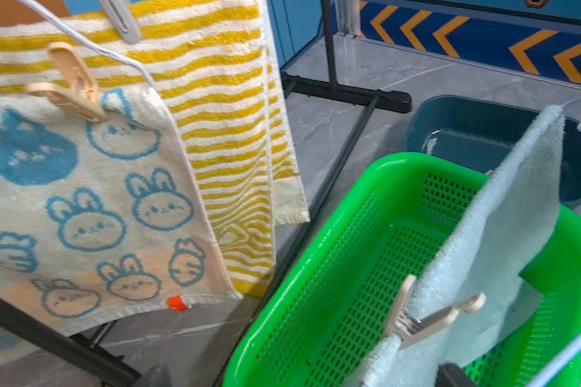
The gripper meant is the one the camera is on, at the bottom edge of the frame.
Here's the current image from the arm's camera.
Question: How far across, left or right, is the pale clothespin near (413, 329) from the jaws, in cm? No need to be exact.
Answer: Right 7 cm

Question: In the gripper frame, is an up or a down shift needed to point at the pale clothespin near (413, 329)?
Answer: Down

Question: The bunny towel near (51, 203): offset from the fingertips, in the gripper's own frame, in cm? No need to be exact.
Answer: Left 19 cm; down 5 cm; forward 18 cm

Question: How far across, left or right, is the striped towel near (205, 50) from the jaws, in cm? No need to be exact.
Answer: Left 8 cm

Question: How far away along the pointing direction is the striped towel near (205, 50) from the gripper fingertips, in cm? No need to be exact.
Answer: 23 cm

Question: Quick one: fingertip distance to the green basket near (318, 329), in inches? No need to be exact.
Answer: 15 in

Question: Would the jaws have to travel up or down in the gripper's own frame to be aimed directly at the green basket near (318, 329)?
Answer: Down

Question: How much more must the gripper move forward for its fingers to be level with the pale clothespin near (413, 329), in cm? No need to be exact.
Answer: 12 cm

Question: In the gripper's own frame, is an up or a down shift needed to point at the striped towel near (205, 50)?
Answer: Up

